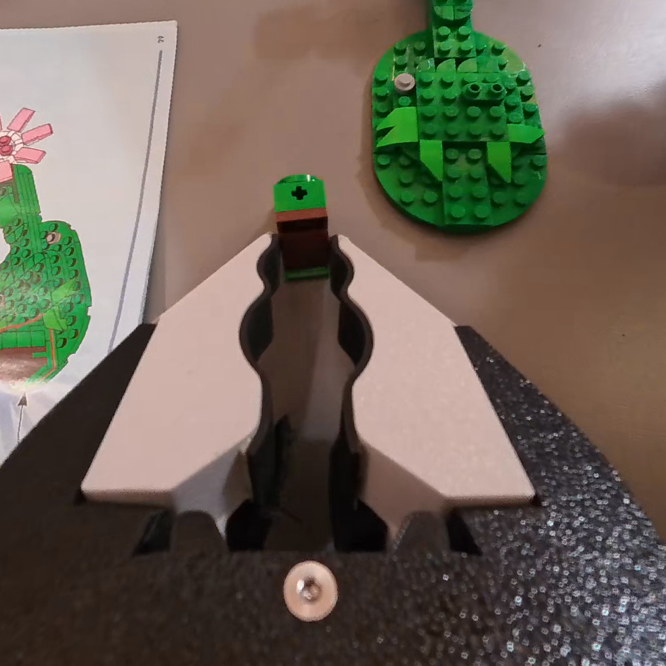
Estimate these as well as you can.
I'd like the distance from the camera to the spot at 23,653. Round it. Approx. 2 inches.
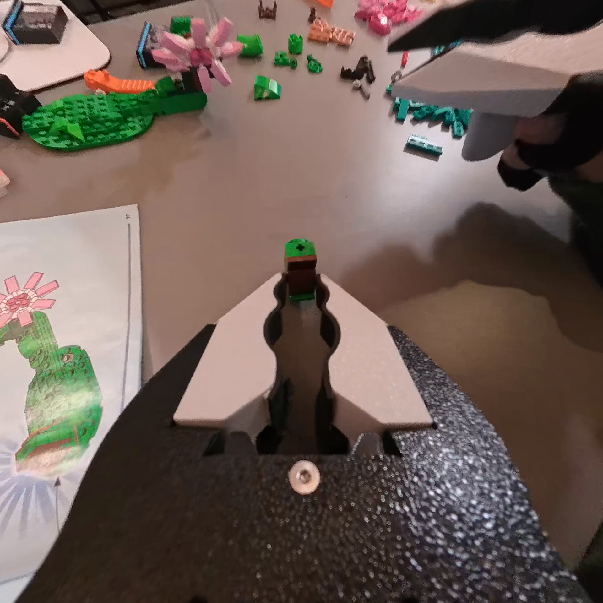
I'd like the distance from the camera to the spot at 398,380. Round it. Approx. 3 inches.
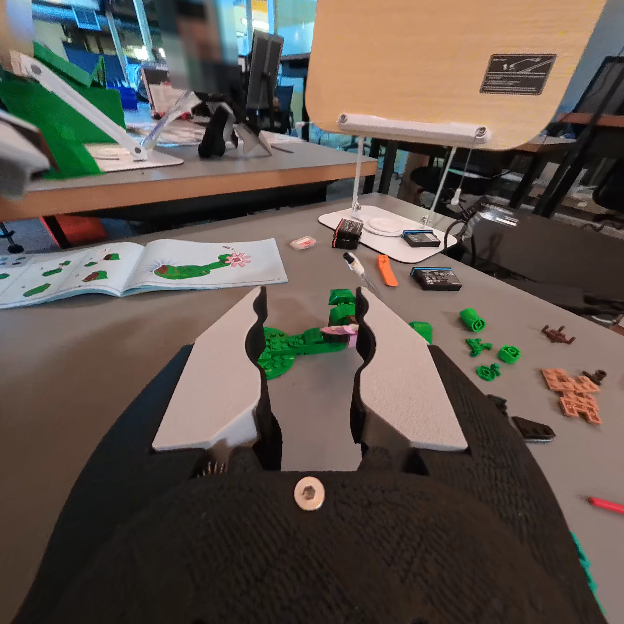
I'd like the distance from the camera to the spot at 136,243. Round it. Approx. 16 inches.
